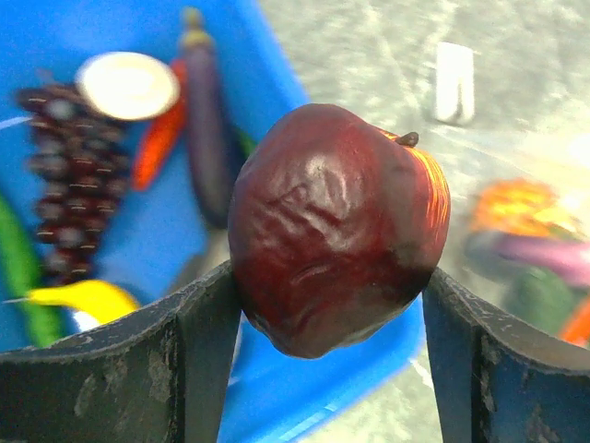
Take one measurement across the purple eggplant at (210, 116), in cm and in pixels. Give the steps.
Physical size ≈ 3.6 cm
Edge pixels: (187, 120), (225, 115)
Size in pixels = √((225 - 187)² + (120 - 115)²) = 38 px
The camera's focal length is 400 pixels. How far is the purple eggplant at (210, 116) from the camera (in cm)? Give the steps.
Depth = focal length · physical size / size in pixels = 400 · 3.6 / 38 = 37.9 cm
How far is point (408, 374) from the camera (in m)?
0.419
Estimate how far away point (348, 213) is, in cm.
10.5
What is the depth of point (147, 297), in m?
0.371
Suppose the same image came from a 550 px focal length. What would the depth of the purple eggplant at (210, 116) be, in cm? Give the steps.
Depth = focal length · physical size / size in pixels = 550 · 3.6 / 38 = 52.1 cm
